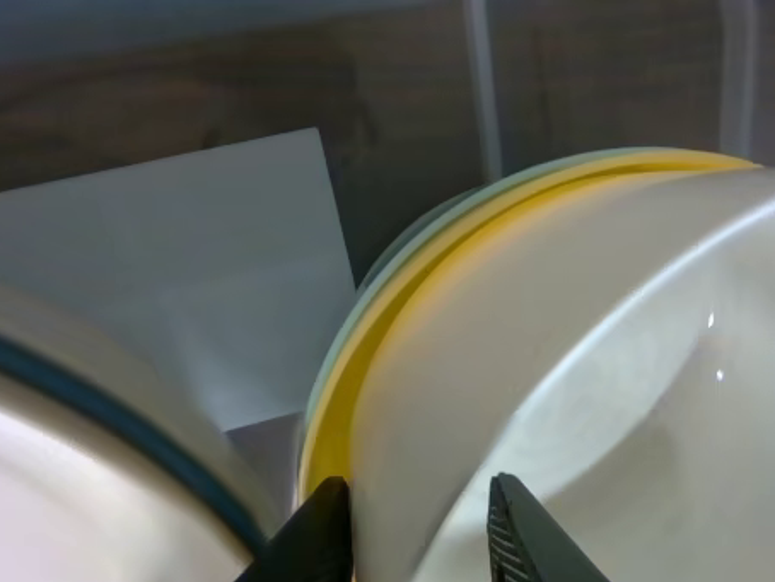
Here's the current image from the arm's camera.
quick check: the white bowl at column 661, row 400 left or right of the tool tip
right
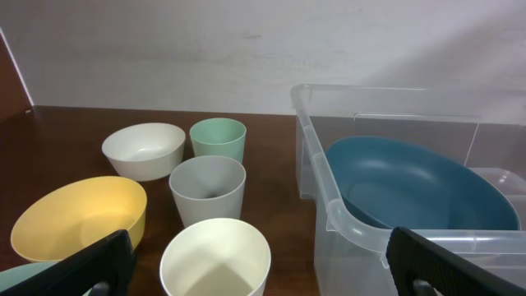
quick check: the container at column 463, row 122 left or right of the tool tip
right
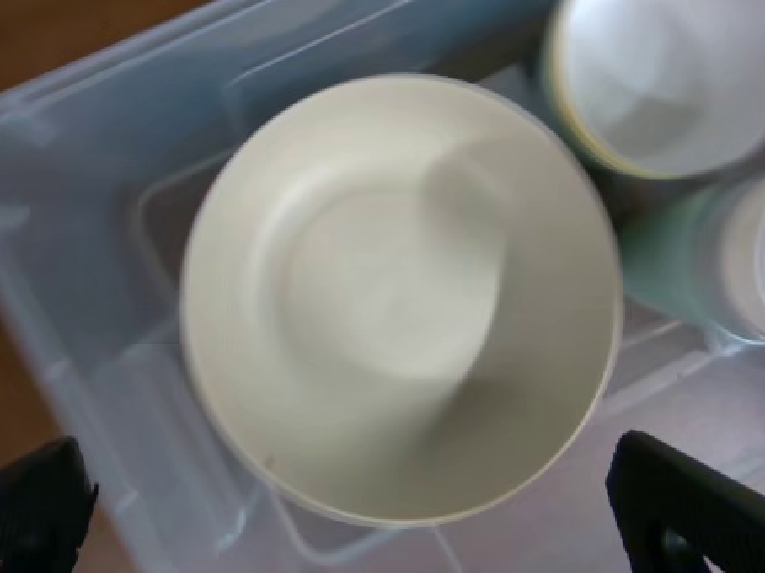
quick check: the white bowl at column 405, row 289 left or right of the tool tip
right
